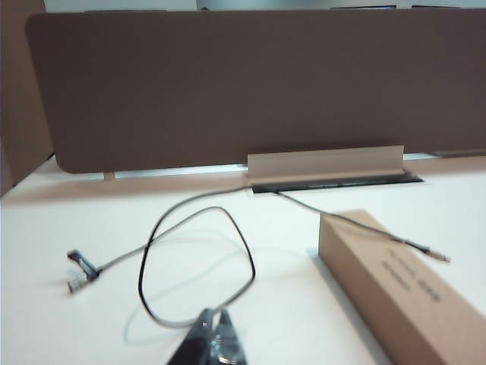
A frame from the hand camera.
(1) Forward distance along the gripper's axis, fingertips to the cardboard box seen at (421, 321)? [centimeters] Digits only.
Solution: 13.9
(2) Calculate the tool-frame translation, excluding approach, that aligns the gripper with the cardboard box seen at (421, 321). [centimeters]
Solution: right by 15.5, down by 16.7
